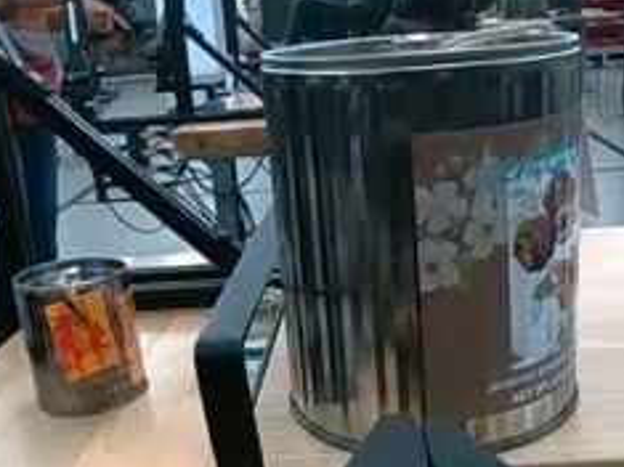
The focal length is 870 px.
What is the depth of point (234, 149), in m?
1.899
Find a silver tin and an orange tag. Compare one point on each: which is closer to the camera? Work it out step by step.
Silver tin: pixel (367, 91), depth ≈ 16.9 cm
Orange tag: pixel (78, 319), depth ≈ 54.6 cm
Compare the depths: 16.9 < 54.6
Closer: silver tin
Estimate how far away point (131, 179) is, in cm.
73.8
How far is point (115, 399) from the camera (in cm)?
57.9
